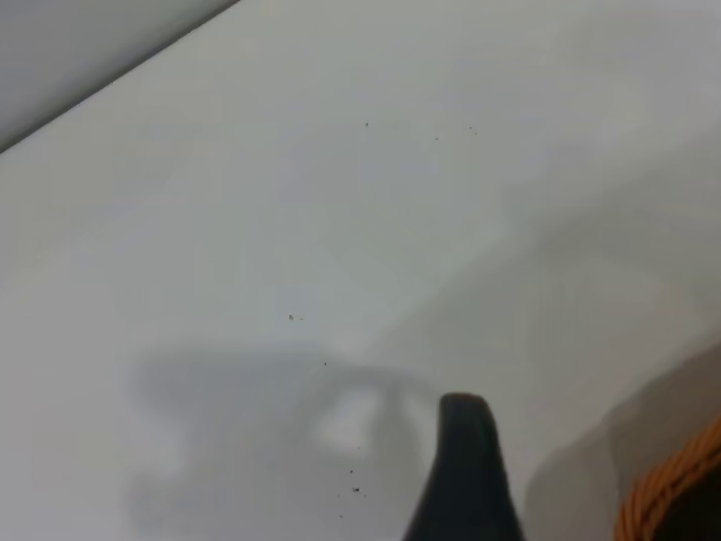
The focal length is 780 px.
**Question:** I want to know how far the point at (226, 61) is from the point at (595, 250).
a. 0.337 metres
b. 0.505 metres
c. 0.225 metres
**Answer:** c

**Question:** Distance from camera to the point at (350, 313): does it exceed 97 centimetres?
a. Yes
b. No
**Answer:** b

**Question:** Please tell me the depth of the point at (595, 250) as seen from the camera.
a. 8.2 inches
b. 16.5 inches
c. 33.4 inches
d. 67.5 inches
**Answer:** b

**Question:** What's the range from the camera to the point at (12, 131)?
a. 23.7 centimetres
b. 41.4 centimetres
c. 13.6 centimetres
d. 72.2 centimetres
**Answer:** b

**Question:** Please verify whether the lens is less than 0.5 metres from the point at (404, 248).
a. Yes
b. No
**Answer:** a

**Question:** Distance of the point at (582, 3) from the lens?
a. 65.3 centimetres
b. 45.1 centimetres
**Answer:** b

